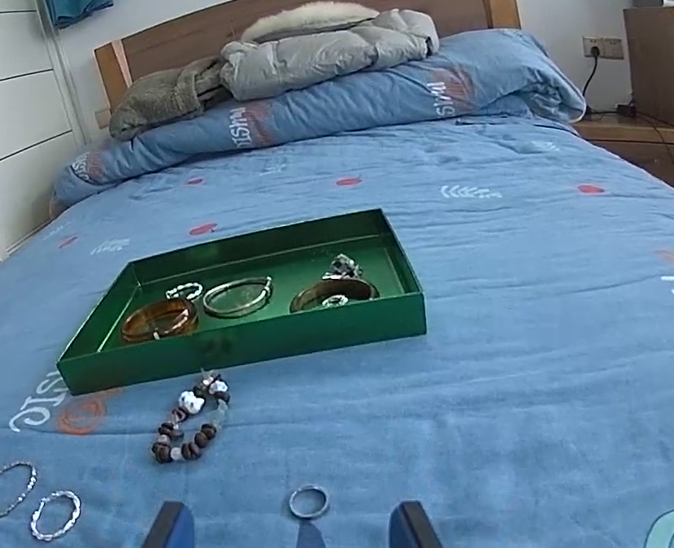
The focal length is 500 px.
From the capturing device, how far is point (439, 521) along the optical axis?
21.6 cm

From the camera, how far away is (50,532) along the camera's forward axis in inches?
9.55

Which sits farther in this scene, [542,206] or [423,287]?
[542,206]

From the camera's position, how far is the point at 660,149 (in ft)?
4.409

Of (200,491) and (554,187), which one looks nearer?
(200,491)

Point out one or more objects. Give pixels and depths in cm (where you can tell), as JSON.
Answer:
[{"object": "beaded bracelet", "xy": [190, 424]}, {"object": "green tray", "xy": [232, 355], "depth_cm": 36.7}, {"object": "blue bed cover", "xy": [544, 338], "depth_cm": 33.8}, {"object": "small ring", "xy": [308, 502]}]

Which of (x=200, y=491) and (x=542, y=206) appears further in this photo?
(x=542, y=206)

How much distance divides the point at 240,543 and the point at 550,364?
226 millimetres

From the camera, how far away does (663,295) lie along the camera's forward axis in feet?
1.197

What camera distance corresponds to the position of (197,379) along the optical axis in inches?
14.29

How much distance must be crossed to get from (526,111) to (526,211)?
2.731 ft

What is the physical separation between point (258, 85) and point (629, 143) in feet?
3.700

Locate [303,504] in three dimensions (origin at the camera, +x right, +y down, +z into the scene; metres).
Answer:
(-0.016, 0.118, 0.238)

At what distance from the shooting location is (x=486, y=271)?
447 mm

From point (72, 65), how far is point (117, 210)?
3.980 ft

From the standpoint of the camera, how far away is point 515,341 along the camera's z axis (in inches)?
13.41

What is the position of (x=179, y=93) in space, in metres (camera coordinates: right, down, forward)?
(-0.436, -0.543, 1.336)

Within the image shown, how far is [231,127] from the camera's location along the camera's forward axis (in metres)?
1.334
